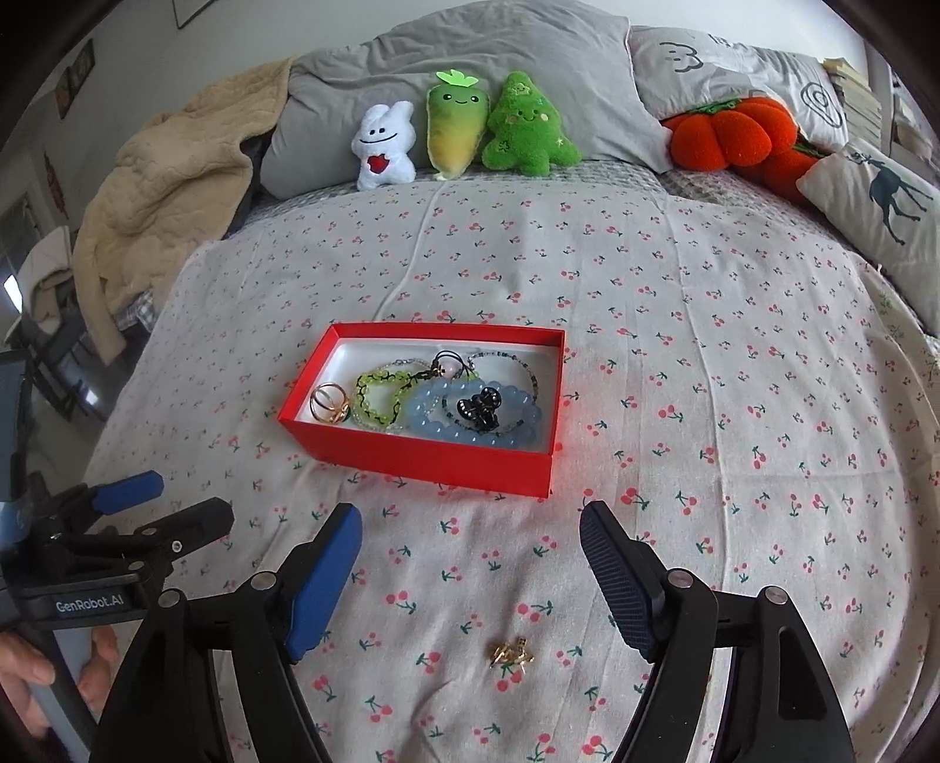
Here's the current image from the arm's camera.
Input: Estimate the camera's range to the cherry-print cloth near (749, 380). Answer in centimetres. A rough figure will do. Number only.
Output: 24
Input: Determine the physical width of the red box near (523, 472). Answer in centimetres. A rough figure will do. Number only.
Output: 11
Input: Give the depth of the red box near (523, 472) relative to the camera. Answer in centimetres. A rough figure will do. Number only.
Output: 20
